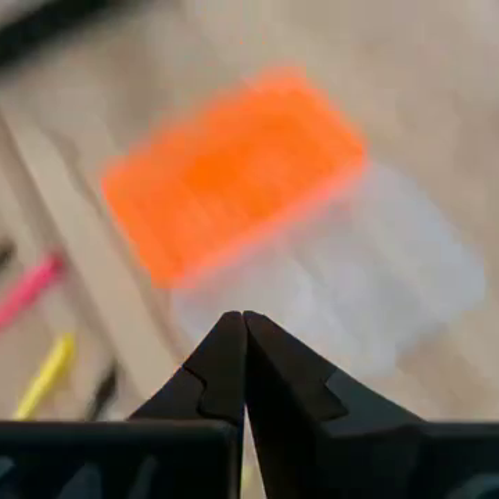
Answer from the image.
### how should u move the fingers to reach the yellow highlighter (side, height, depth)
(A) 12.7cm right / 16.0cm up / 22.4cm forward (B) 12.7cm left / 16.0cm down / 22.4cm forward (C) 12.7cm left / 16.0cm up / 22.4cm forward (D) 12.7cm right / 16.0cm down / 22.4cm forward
(B)

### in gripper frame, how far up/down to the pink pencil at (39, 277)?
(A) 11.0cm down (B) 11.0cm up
(A)

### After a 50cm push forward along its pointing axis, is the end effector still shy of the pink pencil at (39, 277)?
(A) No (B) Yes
(A)

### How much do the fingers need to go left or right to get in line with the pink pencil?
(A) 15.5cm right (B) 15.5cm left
(B)

